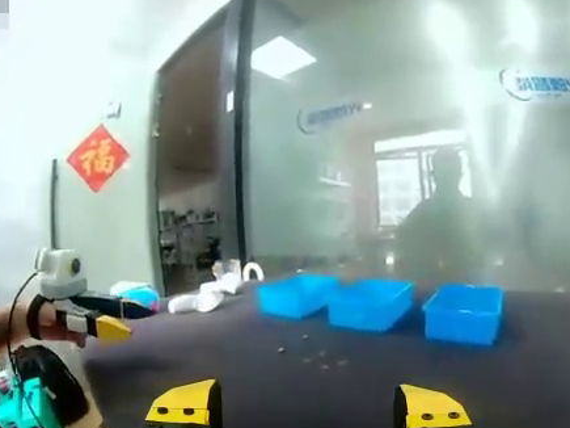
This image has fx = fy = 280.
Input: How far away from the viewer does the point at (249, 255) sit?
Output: The estimated depth of the point at (249, 255) from the camera is 106.4 centimeters.
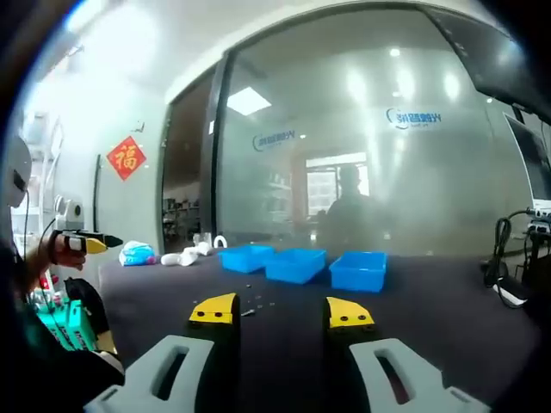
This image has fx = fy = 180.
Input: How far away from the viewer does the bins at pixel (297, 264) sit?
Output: The estimated depth of the bins at pixel (297, 264) from the camera is 40.3 centimeters.
